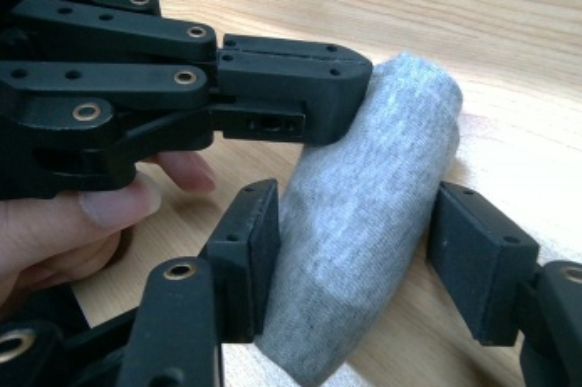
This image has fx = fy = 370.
- the grey cloth at (361, 191) width across: 1.3 inches
- approx. length of the grey cloth at (361, 191): 3.1 inches
